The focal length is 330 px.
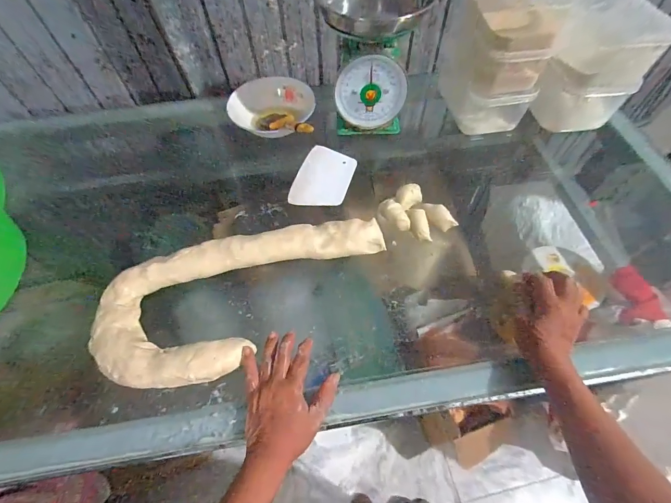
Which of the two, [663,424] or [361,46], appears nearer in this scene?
[361,46]

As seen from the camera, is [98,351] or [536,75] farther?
[536,75]

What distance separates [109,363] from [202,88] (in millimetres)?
741

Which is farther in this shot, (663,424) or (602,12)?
(663,424)

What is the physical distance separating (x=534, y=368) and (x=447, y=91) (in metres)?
0.57

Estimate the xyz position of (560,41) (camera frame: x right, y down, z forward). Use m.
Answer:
(0.430, -0.401, 0.621)

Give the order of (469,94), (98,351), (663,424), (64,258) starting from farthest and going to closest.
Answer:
(663,424) → (469,94) → (64,258) → (98,351)

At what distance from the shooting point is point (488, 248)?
114.2 cm

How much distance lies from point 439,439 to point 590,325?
0.67 metres

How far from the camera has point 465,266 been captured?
3.667 feet

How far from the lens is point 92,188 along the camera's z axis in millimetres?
591

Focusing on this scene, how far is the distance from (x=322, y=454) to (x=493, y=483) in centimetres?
56.6

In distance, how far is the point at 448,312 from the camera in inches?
39.16

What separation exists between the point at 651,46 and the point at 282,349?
2.465ft

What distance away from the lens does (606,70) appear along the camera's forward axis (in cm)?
56.8

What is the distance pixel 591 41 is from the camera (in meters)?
0.58

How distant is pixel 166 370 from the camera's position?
1.350ft

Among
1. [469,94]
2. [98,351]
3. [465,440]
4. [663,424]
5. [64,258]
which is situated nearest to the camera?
[98,351]

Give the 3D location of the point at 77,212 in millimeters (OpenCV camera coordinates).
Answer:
(-449, -68, 572)

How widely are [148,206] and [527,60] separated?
78.5 centimetres

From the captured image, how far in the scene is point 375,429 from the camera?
1152 mm

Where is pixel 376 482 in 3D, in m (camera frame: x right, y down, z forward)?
(0.137, 0.773, 1.091)

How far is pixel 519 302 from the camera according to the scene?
44.4 centimetres
